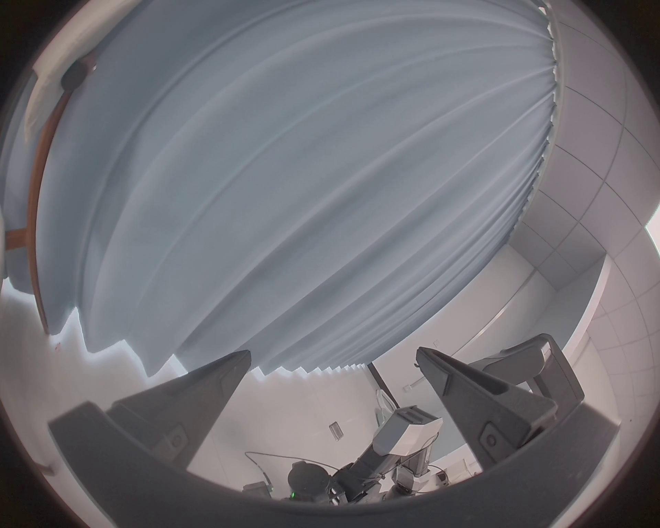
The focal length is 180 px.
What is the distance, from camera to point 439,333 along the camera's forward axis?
6.497ft

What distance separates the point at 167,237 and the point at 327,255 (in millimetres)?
341

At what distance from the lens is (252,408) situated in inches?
24.76

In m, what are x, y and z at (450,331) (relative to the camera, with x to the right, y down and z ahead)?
(1.539, 0.855, 1.924)

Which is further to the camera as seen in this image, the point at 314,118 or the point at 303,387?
the point at 303,387

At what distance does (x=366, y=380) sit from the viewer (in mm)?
1919

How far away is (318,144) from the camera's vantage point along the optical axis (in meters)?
0.261

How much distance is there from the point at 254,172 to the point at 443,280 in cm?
129.2

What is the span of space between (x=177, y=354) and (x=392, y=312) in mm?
1081

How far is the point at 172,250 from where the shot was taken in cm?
29.9

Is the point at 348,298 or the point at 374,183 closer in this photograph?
the point at 374,183

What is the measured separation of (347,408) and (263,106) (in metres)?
1.730

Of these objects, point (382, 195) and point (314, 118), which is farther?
point (382, 195)

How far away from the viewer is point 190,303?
0.313 meters

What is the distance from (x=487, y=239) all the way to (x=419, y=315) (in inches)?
34.98

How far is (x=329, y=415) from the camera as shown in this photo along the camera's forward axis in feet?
3.203

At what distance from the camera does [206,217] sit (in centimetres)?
29.0

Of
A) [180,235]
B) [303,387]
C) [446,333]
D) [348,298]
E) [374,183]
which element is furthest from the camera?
[446,333]

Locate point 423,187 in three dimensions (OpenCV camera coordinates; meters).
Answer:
(0.225, -0.186, 0.380)

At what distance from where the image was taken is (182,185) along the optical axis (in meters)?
0.203

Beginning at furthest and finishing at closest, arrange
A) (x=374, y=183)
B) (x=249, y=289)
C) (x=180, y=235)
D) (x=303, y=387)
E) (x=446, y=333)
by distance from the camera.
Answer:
(x=446, y=333), (x=303, y=387), (x=249, y=289), (x=374, y=183), (x=180, y=235)

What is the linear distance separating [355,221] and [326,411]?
1250mm

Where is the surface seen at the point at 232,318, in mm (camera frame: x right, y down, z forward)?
(-278, 152, 454)
